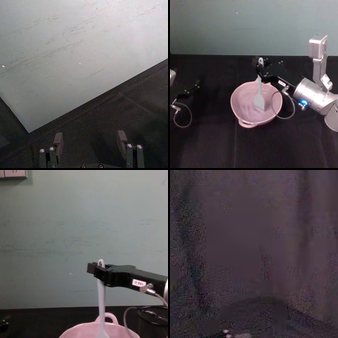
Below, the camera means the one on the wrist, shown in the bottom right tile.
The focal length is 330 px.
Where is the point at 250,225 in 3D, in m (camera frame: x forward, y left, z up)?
(0.874, 0.005, 0.074)

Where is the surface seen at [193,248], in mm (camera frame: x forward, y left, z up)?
(842, 144, 12)

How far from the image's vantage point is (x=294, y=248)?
2.956 feet

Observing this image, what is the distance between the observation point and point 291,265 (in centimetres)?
91.4

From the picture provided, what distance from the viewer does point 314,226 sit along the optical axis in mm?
890

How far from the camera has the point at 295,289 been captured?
929mm

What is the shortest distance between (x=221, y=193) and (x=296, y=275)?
300 mm

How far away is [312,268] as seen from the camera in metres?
0.916

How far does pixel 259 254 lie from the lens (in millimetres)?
901

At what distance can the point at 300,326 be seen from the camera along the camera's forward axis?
0.701 metres

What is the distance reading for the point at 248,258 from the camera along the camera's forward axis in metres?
0.895

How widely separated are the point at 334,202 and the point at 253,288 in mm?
323

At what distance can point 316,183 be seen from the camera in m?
0.860

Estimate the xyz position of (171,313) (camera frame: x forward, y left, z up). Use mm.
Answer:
(848, 196, -145)
